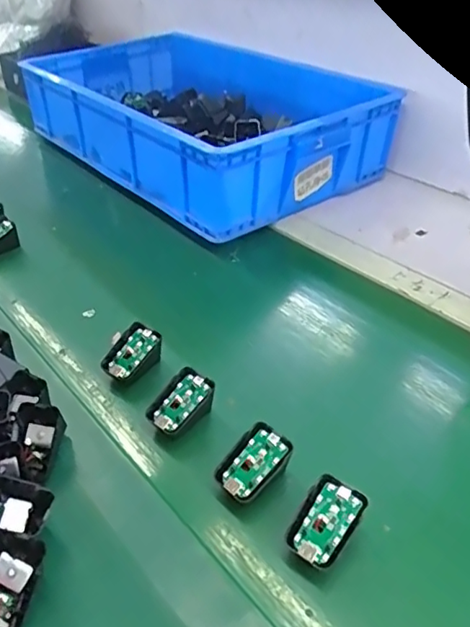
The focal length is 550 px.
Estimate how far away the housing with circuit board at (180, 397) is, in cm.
55.7
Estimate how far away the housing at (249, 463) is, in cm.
49.4
